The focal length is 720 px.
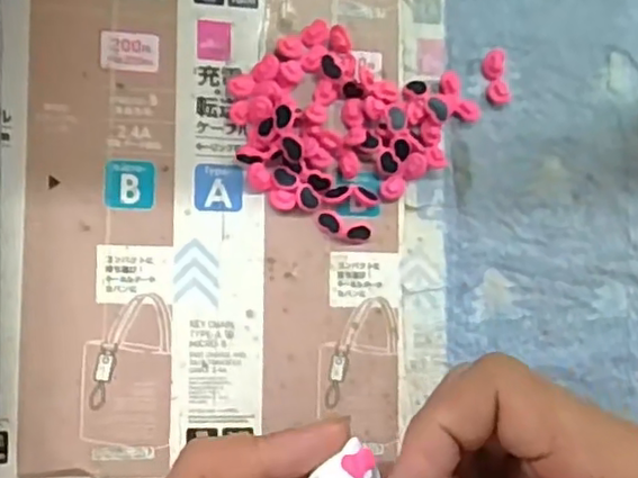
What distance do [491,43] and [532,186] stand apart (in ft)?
0.22

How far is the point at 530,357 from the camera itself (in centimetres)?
31.6

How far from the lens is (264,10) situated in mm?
319

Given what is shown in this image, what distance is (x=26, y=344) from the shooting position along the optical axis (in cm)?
28.2

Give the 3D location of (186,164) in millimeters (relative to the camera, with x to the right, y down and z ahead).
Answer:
(-55, -30, 303)

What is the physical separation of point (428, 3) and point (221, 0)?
0.09 meters

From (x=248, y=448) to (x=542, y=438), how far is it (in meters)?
0.09

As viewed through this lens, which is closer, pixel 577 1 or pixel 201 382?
pixel 201 382

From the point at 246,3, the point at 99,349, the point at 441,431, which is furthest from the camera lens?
the point at 246,3

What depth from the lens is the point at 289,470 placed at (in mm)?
227

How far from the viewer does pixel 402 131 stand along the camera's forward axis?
1.021 feet

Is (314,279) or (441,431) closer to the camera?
(441,431)

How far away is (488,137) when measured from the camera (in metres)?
0.33

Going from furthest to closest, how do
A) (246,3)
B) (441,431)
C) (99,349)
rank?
(246,3) > (99,349) > (441,431)

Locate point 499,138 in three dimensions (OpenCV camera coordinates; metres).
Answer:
(0.081, -0.044, 0.327)

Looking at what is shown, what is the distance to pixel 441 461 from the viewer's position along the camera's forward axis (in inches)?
8.44

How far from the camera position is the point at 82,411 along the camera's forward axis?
11.14 inches

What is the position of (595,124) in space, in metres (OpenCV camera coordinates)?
(0.127, -0.052, 0.333)

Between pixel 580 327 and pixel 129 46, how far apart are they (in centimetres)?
23.1

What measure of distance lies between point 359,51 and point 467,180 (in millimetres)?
74

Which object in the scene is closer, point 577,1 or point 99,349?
point 99,349

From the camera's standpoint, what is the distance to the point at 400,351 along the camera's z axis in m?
0.31

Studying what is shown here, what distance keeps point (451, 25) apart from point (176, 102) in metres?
0.13
